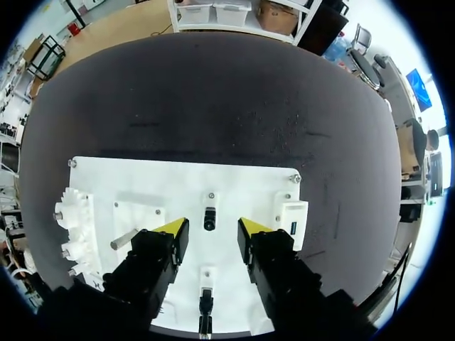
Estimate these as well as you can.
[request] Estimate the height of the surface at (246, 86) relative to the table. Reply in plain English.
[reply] Relative to the table, the height of the surface at (246, 86) is 0.0 centimetres.
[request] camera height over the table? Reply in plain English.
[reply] The camera is 14.9 centimetres above the table.
